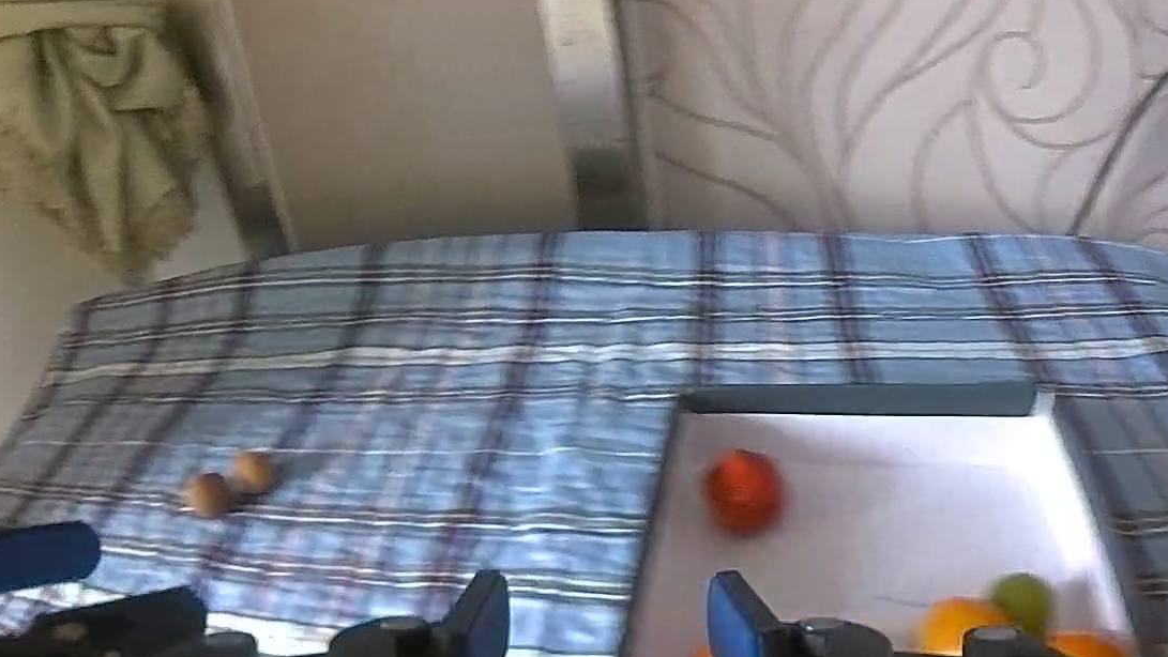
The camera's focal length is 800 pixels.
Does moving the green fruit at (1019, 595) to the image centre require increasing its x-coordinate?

no

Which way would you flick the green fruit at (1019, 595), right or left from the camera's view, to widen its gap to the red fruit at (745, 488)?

right

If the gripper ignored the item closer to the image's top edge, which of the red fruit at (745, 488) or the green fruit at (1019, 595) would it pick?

the green fruit

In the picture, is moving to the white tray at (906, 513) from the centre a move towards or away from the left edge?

away from

